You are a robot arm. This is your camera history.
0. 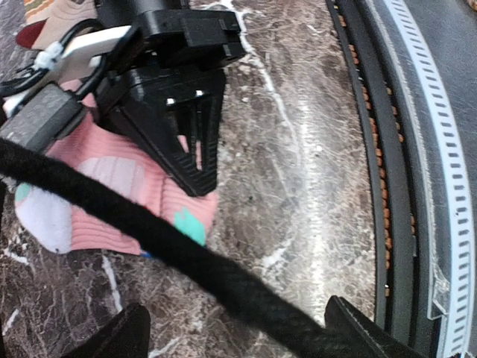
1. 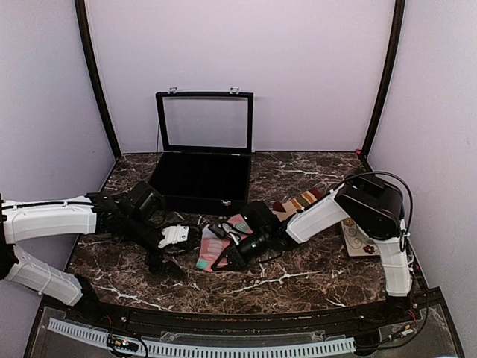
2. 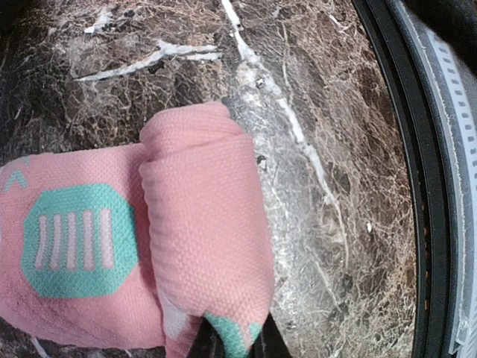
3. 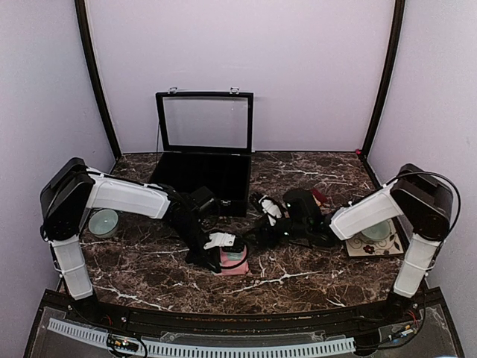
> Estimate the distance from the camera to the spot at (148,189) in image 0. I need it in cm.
17.1 cm
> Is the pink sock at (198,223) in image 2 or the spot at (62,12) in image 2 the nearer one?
The pink sock at (198,223) in image 2
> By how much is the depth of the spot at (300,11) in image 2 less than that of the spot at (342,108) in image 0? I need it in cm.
6.8 cm
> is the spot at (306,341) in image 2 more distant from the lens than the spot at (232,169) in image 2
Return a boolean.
True
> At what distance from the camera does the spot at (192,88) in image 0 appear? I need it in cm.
13.8 cm
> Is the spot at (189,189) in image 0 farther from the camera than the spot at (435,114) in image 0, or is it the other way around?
The spot at (435,114) in image 0
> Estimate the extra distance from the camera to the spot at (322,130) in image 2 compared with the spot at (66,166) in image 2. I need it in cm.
3.5 cm
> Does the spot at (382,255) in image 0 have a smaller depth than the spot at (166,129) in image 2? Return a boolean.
False
